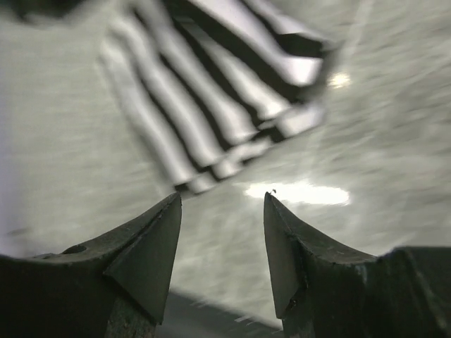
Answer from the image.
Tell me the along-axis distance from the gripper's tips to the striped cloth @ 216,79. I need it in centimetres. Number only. 13.7
